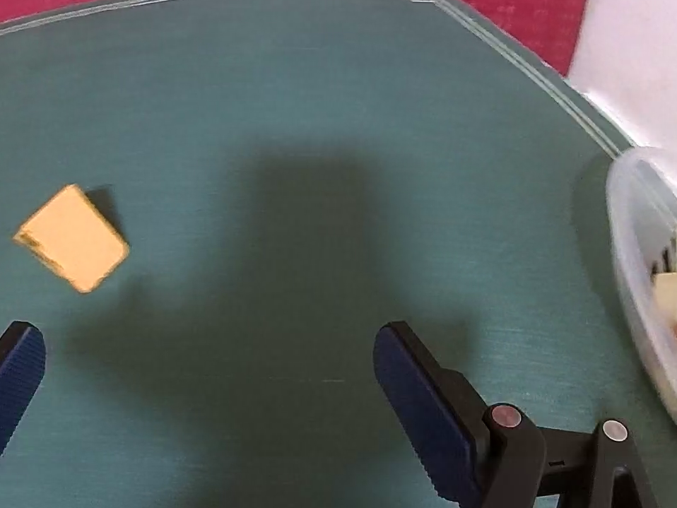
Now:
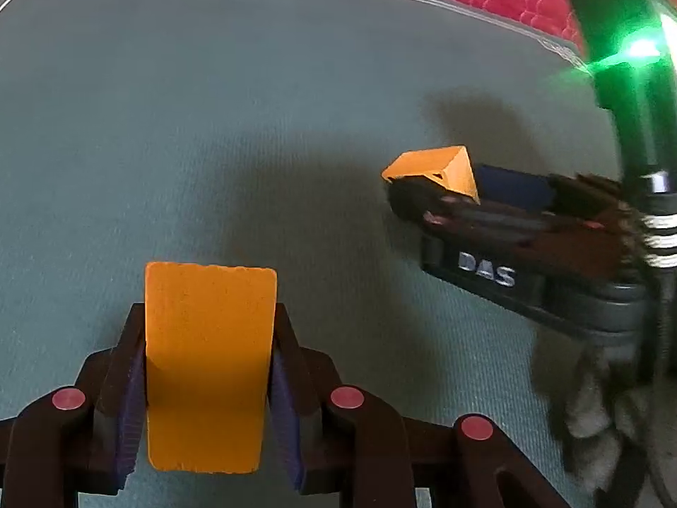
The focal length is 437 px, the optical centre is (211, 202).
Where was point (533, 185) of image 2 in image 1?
moved
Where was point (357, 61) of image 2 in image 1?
[63, 104]
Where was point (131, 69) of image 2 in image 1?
out of view
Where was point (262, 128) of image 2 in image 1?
out of view
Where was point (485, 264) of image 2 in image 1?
moved
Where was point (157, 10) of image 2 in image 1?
out of view
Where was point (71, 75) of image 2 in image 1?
out of view
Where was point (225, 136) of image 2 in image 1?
out of view
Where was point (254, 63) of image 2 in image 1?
out of view
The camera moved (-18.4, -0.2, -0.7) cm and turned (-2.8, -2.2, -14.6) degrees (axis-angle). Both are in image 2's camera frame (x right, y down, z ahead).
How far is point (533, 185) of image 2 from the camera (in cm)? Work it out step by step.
Match in image 1: it moved, so can't triangulate
Depth by eye: about 17.5 cm
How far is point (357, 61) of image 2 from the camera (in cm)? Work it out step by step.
Match in image 1: (63, 104)
Lens distortion: too large to triangulate
Depth by eye: about 30.5 cm
